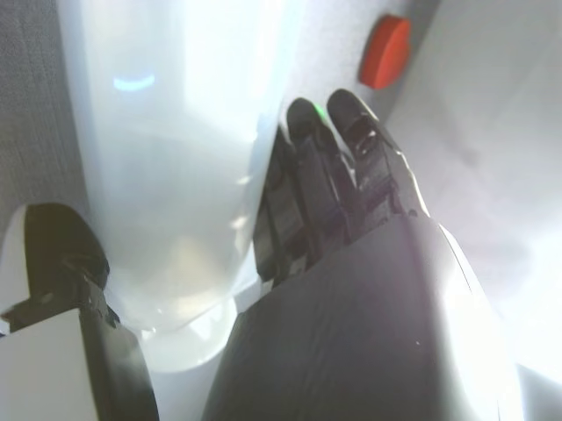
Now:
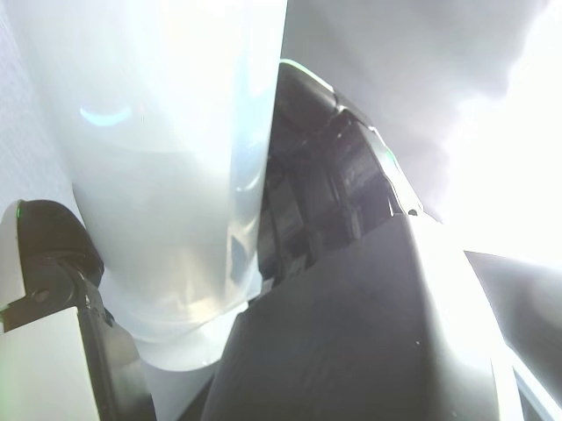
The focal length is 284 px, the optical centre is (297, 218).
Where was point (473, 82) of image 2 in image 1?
out of view
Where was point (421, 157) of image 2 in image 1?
[509, 268]
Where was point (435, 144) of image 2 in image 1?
[528, 258]
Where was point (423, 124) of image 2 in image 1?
[521, 236]
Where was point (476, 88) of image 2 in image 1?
out of view
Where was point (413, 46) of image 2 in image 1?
[531, 162]
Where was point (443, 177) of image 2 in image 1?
[527, 294]
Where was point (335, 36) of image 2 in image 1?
[450, 133]
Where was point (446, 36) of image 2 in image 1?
out of view
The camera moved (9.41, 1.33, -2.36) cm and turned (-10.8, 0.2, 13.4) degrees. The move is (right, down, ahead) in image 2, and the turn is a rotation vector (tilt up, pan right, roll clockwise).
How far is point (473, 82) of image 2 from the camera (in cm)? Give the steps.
Match in image 1: out of view, so can't triangulate
Depth by eye ≈ 29.5 cm
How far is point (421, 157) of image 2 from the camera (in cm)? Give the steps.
Match in image 1: (509, 268)
Lens distortion: small
Corrected for the turn = (509, 268) rotated by (10.8, -0.2, -13.4) degrees = (507, 164)
Parallax in x = 507 - 421 = 86 px
Pixels from centre = 507 - 297 = 210 px
Depth = (focal length · move right - pixels from centre · move ahead) / parallax = (284 · 9.41 - 210 · (-2.36)) / 86 = (2672.44 - (-495.6)) / 86 = 3168.04 / 86 = 36.8 cm
